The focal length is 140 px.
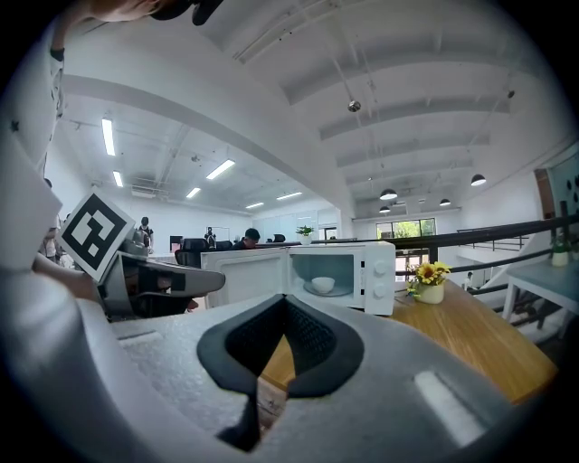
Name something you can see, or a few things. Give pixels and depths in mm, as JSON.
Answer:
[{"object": "bowl", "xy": [321, 287], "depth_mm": 537}]

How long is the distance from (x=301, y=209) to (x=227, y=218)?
134.72 inches

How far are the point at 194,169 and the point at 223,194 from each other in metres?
1.922

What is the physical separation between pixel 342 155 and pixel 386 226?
3.512 m

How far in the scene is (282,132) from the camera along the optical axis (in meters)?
1.885

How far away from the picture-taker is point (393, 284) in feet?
1.168

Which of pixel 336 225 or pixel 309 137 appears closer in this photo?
pixel 309 137

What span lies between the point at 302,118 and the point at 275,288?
329.1 centimetres

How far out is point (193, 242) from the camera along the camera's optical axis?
58.37 inches

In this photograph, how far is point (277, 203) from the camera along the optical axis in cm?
601.8

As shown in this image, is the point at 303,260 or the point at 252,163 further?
the point at 252,163

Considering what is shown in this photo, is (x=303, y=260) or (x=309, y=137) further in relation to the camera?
(x=309, y=137)

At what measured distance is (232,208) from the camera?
6021 millimetres

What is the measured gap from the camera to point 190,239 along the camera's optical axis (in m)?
1.467

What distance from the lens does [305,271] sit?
0.784 m

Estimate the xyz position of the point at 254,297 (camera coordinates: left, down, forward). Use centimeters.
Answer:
(12.3, 25.3, 47.5)

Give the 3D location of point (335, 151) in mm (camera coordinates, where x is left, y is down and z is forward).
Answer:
(-1397, -2296, 3580)

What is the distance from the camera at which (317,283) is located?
0.553 m
